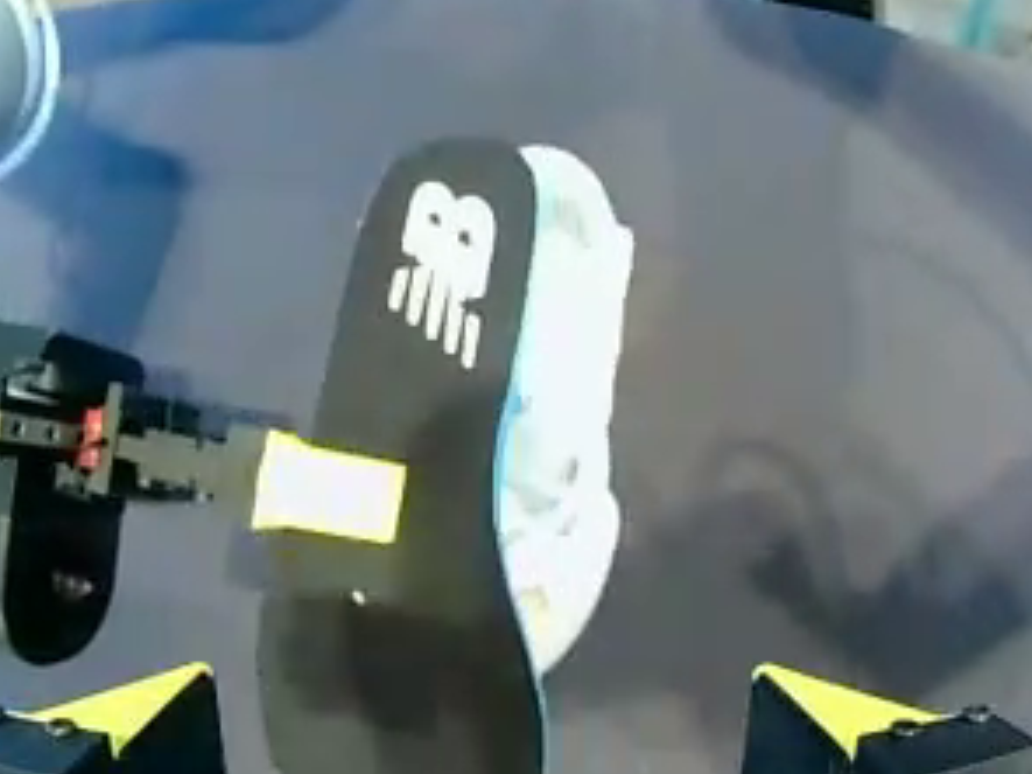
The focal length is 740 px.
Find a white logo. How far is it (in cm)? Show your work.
Pixel: (449, 232)
Opposite edges: (397, 267), (487, 282)
Apparent span = sqrt((487 - 397)^2 + (282 - 267)^2) = 91 px
True span: about 2.9 cm
Depth = focal length * true span / apparent span = 740 * 2.9 / 91 = 23.6 cm
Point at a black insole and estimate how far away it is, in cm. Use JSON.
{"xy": [397, 695], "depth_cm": 20.4}
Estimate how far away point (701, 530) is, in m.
0.428
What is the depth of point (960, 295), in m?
0.426
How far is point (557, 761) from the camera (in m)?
0.417
